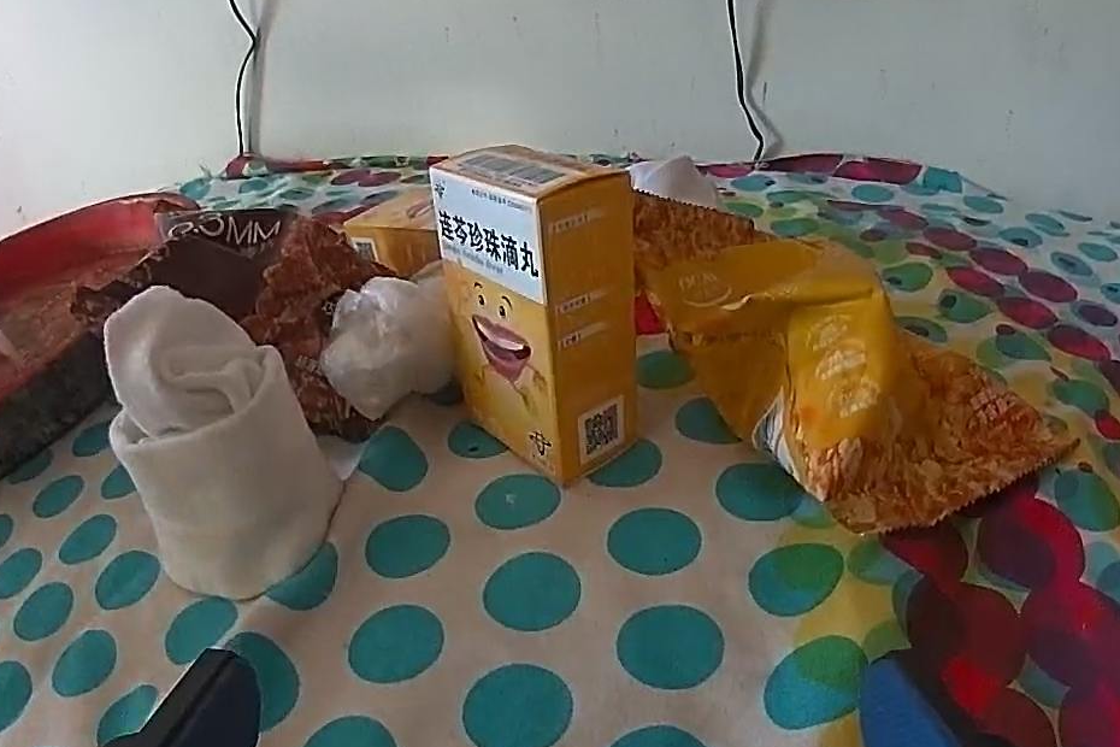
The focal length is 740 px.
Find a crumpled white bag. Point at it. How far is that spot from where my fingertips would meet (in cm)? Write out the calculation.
Where the fingertips would meet: at (566, 650), depth ~ 12.9 cm
Crumpled white bag: at (383, 340), depth ~ 21.9 cm
Ahead = object depth - fingertip depth = 21.9 - 12.9 = 9.0 cm
Right of the fingertips ~ -5.5 cm
Down from the fingertips ~ -6.9 cm
Distance = sqrt(ahead**2 + right**2 + down**2) = sqrt(9.0**2 + (-5.5)**2 + (-6.9)**2) = 12.6 cm
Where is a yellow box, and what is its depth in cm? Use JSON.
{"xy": [552, 316], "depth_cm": 18.1}
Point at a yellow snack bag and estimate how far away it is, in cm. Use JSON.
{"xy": [841, 364], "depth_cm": 16.6}
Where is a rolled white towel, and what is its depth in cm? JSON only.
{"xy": [214, 448], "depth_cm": 16.8}
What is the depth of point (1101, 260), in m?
0.301
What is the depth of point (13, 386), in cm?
23.6
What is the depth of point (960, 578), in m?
0.168
